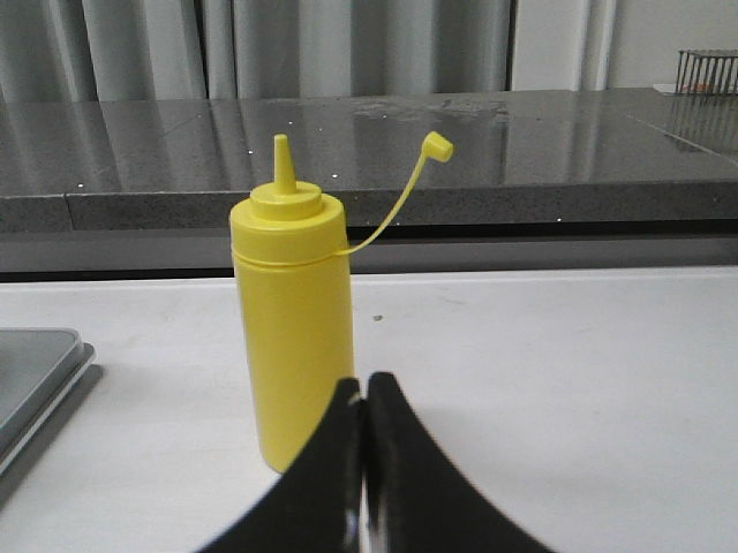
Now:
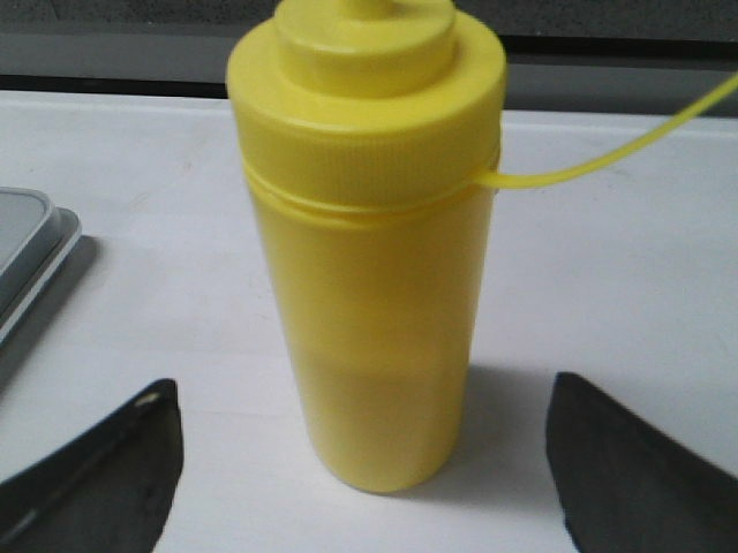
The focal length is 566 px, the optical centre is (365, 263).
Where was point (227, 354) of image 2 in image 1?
[202, 419]
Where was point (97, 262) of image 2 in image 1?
[103, 378]
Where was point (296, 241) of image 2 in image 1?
[259, 284]
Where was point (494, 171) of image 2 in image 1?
[343, 250]
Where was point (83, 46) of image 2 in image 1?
[88, 248]
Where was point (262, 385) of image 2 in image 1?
[228, 433]
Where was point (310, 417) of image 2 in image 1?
[263, 423]
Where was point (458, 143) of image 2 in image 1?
[324, 235]
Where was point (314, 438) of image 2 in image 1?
[265, 445]
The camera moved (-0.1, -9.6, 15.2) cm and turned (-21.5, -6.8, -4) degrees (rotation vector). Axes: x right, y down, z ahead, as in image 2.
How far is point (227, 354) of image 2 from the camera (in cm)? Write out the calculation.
Same point in image 1: (202, 419)
Lens distortion: small
Corrected for the turn = (202, 419) rotated by (21.5, 6.8, 4) degrees = (274, 193)
Shift in y = 193 - 354 = -161 px
Pixels from centre = 193 - 263 = -70 px
Depth = (focal length * move down - pixels from centre * move ahead) / shift = (566 * (-9.6) - (-70) * 15.2) / (-161) = (-5433.6 - (-1064)) / (-161) = -4369.6 / (-161) = 27.1 cm
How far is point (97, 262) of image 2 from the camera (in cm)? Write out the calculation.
Same point in image 1: (103, 378)
Lens distortion: small
Corrected for the turn = (103, 378) rotated by (21.5, 6.8, 4) degrees = (181, 147)
Shift in y = 147 - 262 = -115 px
Pixels from centre = 147 - 263 = -116 px
Depth = (focal length * move down - pixels from centre * move ahead) / shift = (566 * (-9.6) - (-116) * 15.2) / (-115) = (-5433.6 - (-1763.2)) / (-115) = -3670.4 / (-115) = 31.9 cm
